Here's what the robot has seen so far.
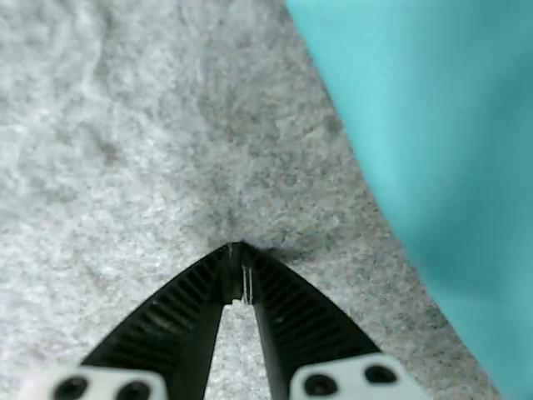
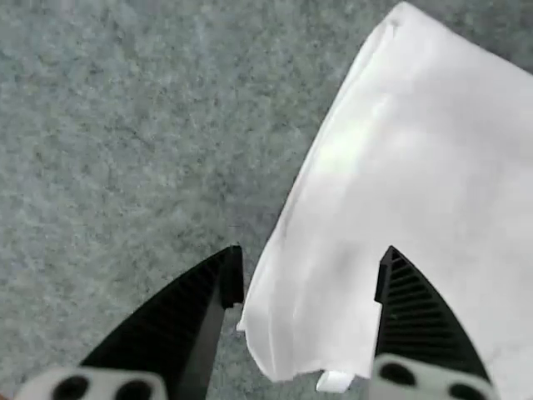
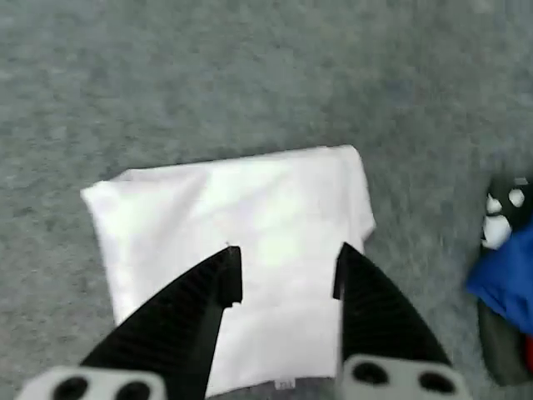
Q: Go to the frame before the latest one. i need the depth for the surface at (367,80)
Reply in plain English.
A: Roughly 13.4 cm.
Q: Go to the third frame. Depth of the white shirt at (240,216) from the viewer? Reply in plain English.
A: About 25.6 cm.
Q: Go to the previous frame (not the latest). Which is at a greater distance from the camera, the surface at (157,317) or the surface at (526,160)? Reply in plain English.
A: Looks like the surface at (526,160).
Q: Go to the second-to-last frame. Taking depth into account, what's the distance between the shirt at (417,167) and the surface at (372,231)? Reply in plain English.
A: 3.1 cm or so.
